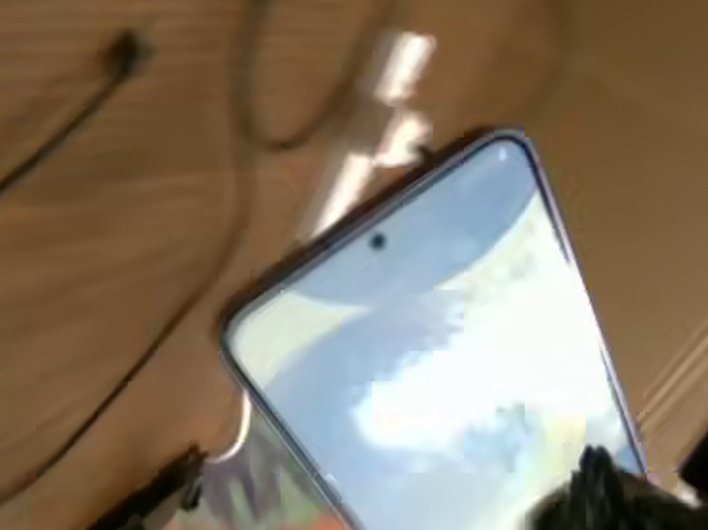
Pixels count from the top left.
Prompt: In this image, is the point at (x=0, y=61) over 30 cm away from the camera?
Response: Nope.

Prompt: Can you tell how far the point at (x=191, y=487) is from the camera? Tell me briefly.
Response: Approximately 67.7 cm.

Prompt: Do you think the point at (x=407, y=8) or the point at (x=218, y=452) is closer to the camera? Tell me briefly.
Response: Going with the point at (x=407, y=8).

